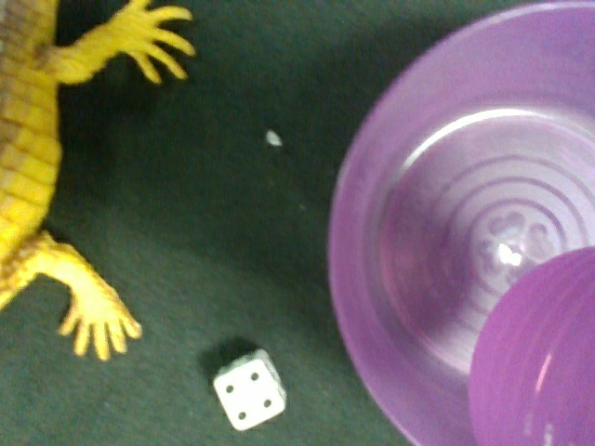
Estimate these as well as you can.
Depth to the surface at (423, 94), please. 15.4 cm
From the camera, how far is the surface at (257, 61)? 18.3 cm
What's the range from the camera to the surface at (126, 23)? 17.4 cm
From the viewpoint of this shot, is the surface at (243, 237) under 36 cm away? yes
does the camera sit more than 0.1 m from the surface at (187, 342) yes
